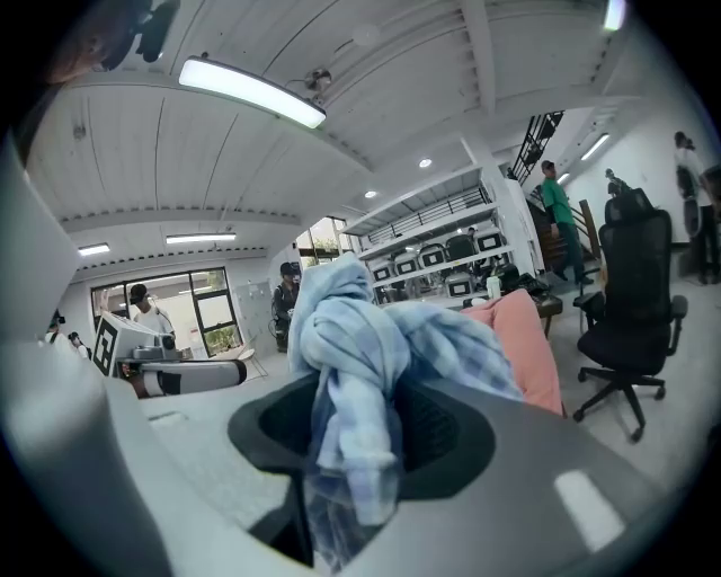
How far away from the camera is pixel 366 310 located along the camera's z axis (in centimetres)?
9.2

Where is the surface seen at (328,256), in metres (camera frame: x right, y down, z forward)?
(-1.141, -1.121, 5.625)

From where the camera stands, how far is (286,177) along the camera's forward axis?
2.17 m

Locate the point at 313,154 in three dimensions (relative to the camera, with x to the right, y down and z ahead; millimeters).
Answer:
(-657, -1828, 1910)

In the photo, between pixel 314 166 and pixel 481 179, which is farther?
pixel 314 166

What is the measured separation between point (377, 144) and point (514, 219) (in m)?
2.07

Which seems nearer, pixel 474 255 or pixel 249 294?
pixel 474 255

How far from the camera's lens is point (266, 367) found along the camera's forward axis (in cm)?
278.3

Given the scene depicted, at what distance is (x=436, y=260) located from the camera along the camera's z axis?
1898 mm

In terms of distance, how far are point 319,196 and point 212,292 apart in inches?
136.48

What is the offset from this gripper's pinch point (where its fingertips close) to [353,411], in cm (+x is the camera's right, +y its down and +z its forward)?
(0.3, 0.4, -3.8)

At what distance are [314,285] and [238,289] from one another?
179.91 inches

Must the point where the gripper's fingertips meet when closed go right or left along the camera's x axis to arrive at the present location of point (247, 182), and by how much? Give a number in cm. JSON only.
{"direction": "left", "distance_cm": 164.0}

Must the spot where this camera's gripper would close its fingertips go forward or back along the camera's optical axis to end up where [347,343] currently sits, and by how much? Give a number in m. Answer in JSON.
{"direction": "back", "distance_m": 0.026}

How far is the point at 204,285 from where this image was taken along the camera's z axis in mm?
3289

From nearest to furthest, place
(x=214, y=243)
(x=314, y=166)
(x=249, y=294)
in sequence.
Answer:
1. (x=314, y=166)
2. (x=214, y=243)
3. (x=249, y=294)

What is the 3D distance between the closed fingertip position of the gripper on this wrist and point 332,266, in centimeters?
6.9

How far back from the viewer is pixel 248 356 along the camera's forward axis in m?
2.29

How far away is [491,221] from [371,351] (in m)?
2.40

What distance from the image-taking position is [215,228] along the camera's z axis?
254.2 cm

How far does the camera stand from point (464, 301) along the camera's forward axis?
138.9 cm

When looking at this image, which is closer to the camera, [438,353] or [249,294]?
[438,353]

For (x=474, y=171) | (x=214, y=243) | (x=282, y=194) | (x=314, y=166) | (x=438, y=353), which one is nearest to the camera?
(x=438, y=353)

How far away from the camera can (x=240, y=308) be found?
3523mm

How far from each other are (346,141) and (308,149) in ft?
1.72

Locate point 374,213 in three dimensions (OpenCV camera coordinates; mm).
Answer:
(156, -958, 2034)

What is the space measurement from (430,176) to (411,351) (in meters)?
3.79
